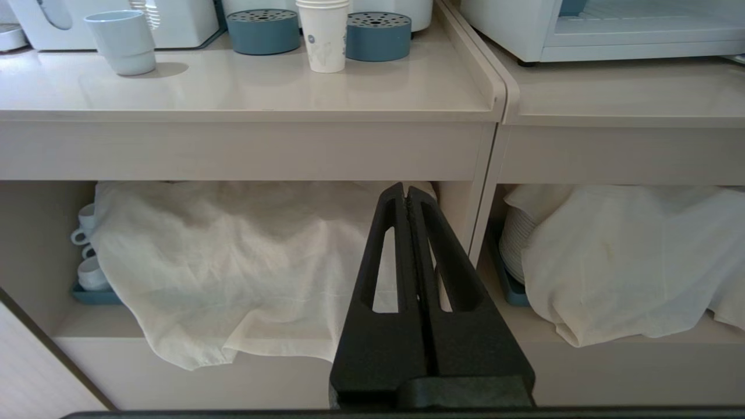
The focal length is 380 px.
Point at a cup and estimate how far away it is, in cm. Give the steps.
Position in the image: (123, 35)
Edge pixels: (98, 51), (151, 32)
Span in the image = sqrt((151 - 98)**2 + (51 - 32)**2) = 56 px
True span ~ 7.4 cm
Distance = focal length * true span / span in the image = 380 * 7.4 / 56 = 50.2 cm
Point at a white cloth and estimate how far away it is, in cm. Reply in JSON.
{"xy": [231, 255], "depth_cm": 74.5}
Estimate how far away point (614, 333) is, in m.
0.766
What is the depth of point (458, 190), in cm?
60.2
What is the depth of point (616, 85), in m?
0.523
